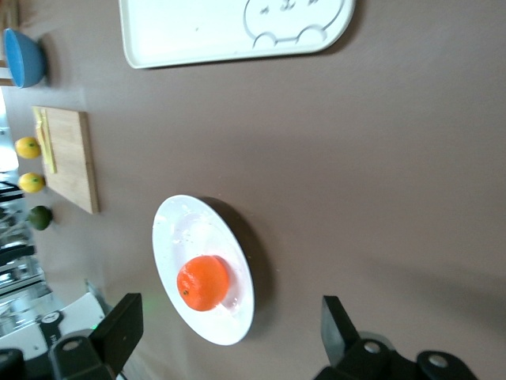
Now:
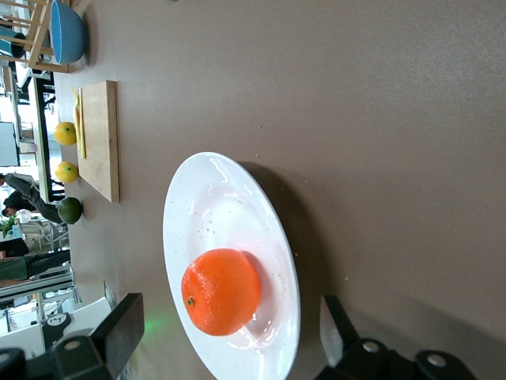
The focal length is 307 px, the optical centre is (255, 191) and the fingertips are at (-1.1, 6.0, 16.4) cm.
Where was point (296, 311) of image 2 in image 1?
[251, 290]
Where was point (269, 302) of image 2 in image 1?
[235, 287]
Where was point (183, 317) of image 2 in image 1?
[175, 302]
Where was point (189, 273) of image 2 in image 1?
[181, 274]
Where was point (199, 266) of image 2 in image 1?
[189, 270]
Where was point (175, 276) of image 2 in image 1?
[166, 274]
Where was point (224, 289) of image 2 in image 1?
[206, 282]
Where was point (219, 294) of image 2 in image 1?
[204, 286]
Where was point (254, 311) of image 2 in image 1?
[226, 293]
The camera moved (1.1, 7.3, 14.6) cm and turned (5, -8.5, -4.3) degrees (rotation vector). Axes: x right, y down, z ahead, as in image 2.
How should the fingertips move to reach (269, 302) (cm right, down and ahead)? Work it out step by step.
Match in image 1: (235, 287)
Lens distortion: small, but there's too little parallax to triangulate reliably
Depth by eye ≈ 27.2 cm
Right of the camera = (x - centre x) * depth / focal length = (269 - 255) * 27.2 / 307 = 1.2 cm
Down from the camera = (y - centre y) * depth / focal length = (302 - 191) * 27.2 / 307 = 9.8 cm
Offset = (right, down, depth) - fingertips = (1.2, 9.8, 27.2) - (-1.1, 6.0, 16.4) = (2.3, 3.8, 10.8) cm
If I closed now, would that point be between the fingertips? no
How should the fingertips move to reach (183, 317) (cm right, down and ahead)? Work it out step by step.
Match in image 1: (175, 302)
Lens distortion: small
With the camera's turn undone = (175, 302) rotated by (-5, 8.5, 4.3) degrees = (211, 325)
Shift in x = 211 - 183 = 28 px
Pixels from centre = 211 - 255 = -44 px
Depth = (focal length * move right - pixels from centre * move ahead) / shift = (307 * 1.1 - (-44) * 14.6) / 28 = (337.7 - (-642.4)) / 28 = 980.1 / 28 = 35.0 cm
Right of the camera = (x - centre x) * depth / focal length = (183 - 255) * 35.0 / 307 = -8.2 cm
Down from the camera = (y - centre y) * depth / focal length = (317 - 191) * 35.0 / 307 = 14.4 cm
Offset = (right, down, depth) - fingertips = (-8.2, 14.4, 35.0) - (-1.1, 6.0, 16.4) = (-7.1, 8.4, 18.6) cm
If I closed now, would that point be between the fingertips? no
